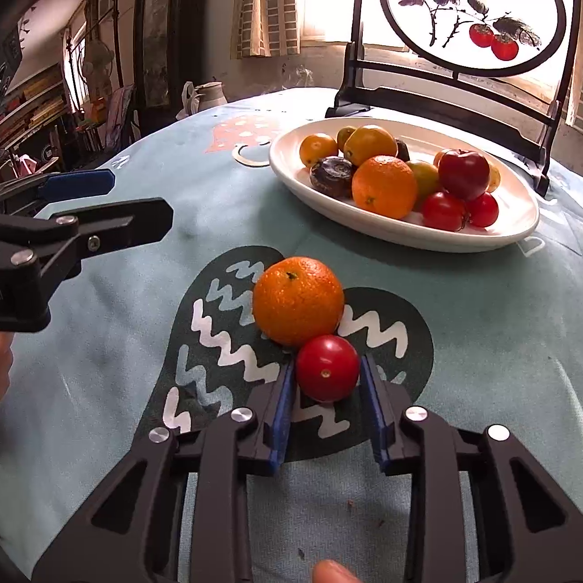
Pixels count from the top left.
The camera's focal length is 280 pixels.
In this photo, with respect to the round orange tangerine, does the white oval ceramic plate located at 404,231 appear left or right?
Right
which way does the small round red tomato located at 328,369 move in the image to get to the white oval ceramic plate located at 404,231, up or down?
Up
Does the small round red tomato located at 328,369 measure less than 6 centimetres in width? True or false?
True
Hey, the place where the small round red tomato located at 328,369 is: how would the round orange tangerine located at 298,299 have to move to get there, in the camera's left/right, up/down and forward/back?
Right by 1.3 centimetres, then down by 2.6 centimetres, then back by 1.4 centimetres
